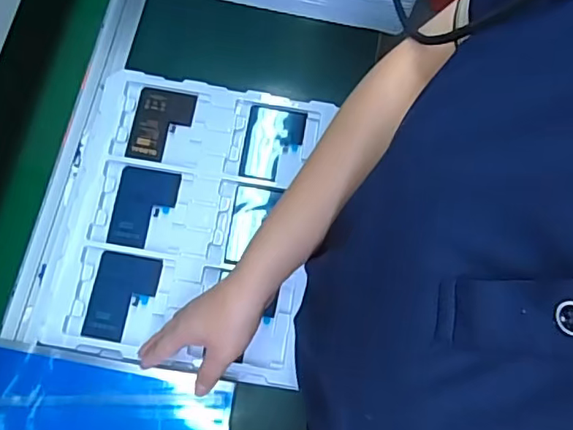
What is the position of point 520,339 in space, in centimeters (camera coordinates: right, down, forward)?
(8.4, 4.5, 20.4)

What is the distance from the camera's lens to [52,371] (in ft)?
1.747

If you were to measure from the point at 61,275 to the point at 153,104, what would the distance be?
0.217 meters

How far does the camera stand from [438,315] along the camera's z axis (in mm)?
235

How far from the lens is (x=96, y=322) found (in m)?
0.571

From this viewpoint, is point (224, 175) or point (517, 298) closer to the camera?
point (517, 298)

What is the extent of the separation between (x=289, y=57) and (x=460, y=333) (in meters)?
0.559

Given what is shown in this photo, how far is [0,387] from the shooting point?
1.714ft

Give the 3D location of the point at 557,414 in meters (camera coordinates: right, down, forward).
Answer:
(0.089, 0.066, 0.188)

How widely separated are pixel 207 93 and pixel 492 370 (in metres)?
0.507

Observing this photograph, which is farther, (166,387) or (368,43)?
(368,43)

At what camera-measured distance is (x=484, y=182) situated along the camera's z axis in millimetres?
230

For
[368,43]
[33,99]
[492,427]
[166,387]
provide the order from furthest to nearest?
[33,99] → [368,43] → [166,387] → [492,427]

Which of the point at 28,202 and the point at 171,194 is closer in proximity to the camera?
the point at 171,194

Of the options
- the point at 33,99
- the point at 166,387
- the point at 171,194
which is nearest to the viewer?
the point at 166,387

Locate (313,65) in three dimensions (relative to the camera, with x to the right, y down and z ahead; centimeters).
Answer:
(3.5, -19.2, 71.9)

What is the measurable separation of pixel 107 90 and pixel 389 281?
0.485 m

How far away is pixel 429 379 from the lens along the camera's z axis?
22.9cm

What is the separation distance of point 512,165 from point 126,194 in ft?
1.546

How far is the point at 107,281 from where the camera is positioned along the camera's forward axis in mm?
586

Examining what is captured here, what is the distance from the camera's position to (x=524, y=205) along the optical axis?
21.3cm

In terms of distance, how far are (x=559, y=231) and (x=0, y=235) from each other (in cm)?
81.7

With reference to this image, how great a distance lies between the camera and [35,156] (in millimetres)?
825
